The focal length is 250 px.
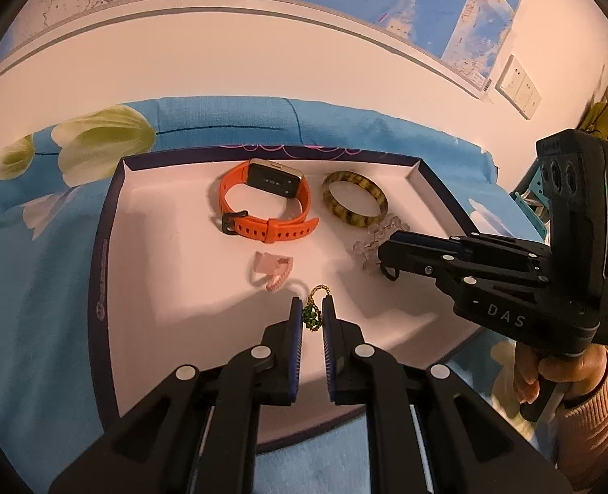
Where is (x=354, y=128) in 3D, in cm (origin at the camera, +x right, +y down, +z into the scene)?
(5.9, -14.0, 26.5)

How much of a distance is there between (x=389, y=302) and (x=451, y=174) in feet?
1.053

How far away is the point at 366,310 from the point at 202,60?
0.254 metres

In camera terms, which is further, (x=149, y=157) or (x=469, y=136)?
(x=469, y=136)

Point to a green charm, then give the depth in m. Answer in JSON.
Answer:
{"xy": [311, 318], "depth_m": 0.125}

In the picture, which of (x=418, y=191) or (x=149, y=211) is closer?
(x=149, y=211)

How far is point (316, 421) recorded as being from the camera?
0.104m

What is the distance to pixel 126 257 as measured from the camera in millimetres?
124

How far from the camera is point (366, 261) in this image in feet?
0.574

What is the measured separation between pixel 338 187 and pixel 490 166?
1.595 feet

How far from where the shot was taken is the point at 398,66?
229 mm

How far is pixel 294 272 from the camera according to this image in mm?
154

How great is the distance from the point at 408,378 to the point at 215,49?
271mm

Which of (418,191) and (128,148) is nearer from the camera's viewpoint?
(128,148)

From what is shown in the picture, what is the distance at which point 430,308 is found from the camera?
6.52 inches

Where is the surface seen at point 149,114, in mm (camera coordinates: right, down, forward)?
(-146, -122, 171)

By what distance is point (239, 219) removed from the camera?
147mm

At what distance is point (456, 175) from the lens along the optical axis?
36.4 centimetres
